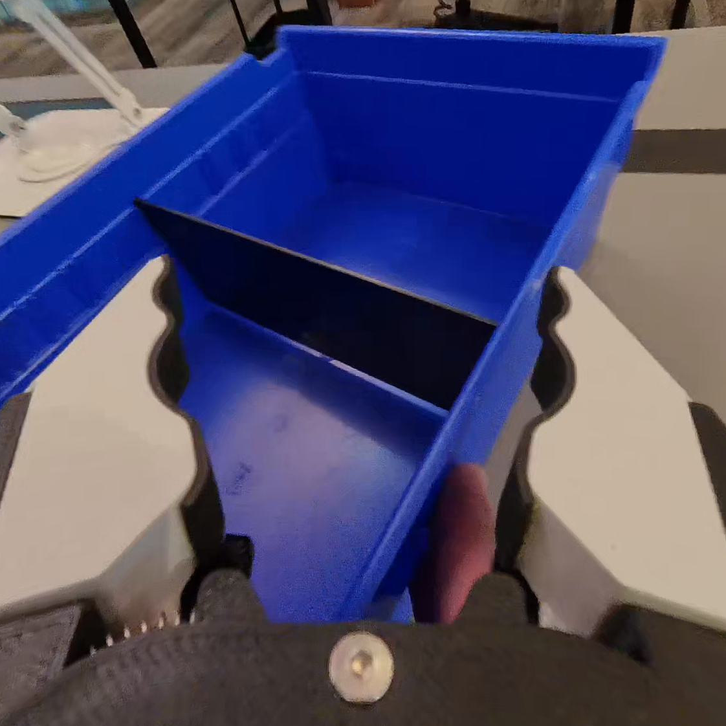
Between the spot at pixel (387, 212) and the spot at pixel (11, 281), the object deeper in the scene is the spot at pixel (387, 212).
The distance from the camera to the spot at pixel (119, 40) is 2830 mm.
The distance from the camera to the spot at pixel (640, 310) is 252 mm.
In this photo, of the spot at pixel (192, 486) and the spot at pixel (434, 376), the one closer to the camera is the spot at pixel (192, 486).
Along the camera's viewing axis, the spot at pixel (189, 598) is 79 mm out.
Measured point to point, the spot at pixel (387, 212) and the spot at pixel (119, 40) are 3403 mm apart.
